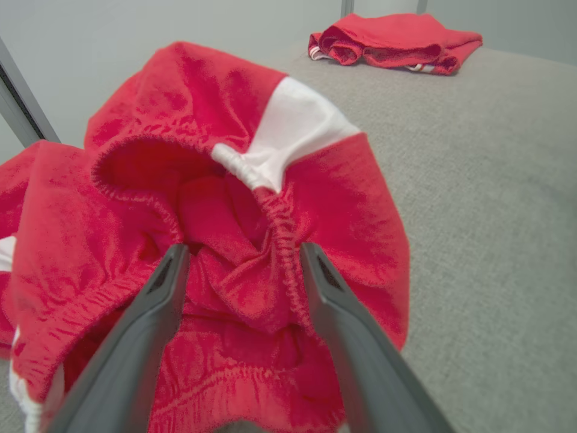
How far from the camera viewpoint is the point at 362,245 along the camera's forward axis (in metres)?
0.121

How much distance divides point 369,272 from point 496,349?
0.072 m

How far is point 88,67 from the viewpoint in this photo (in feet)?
1.717

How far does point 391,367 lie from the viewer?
0.062 metres

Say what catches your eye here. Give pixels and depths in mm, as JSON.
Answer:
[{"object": "folded cloth", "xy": [395, 36], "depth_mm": 375}, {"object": "garment", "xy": [167, 102], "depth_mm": 115}]

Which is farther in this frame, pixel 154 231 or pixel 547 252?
pixel 547 252

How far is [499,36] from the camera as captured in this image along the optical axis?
3.257 feet

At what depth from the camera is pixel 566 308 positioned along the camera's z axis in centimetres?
15.2

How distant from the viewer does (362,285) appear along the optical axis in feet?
0.396

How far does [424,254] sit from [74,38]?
651 millimetres

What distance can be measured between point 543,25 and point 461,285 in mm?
1153

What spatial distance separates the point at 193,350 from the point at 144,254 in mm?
48

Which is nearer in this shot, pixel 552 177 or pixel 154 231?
pixel 154 231

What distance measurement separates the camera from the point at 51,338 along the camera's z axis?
0.090m

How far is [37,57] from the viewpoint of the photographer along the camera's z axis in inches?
17.92

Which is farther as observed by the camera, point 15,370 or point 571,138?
point 571,138

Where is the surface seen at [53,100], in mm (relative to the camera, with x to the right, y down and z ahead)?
(-431, -216, 497)

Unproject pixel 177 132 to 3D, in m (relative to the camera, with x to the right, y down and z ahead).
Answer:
(-0.042, -0.032, 0.111)
